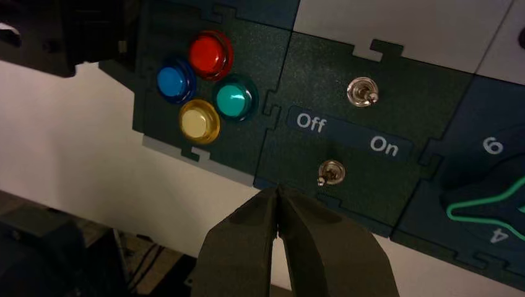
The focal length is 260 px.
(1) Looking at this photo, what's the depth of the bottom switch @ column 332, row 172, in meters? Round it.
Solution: 0.17
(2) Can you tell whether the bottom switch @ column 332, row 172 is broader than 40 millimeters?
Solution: No
